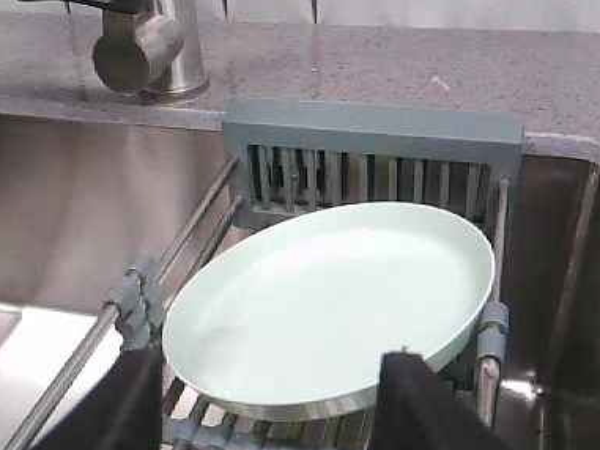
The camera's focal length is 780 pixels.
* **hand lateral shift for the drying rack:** 1.0 inches to the right.
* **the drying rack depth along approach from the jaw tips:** 16.0 inches.
